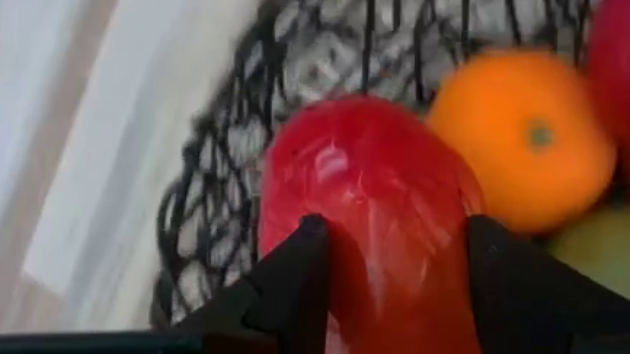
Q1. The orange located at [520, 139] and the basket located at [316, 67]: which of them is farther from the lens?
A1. the basket

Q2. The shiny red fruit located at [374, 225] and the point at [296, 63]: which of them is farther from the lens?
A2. the point at [296, 63]

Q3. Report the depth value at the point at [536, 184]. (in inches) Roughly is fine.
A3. 7in

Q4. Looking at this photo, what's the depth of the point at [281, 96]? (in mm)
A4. 283mm

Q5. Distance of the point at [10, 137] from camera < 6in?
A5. no

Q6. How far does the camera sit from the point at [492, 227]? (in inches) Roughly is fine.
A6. 4in

